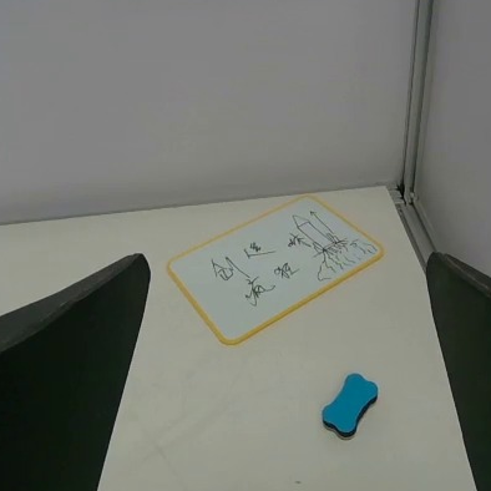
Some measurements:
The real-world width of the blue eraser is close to 0.036 metres.
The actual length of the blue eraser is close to 0.072 metres.
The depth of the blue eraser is 0.539 metres.
